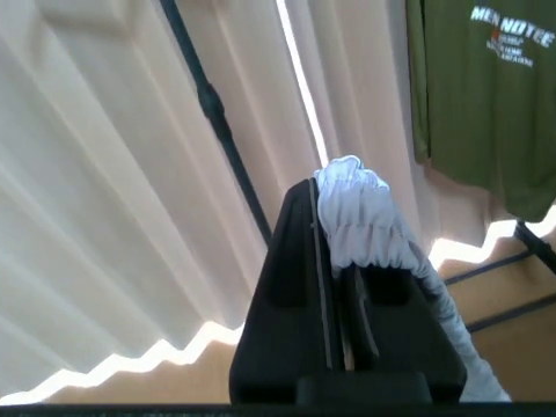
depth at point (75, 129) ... 821 mm
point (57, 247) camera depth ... 1005 mm
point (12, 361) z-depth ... 1258 mm
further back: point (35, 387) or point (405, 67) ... point (35, 387)
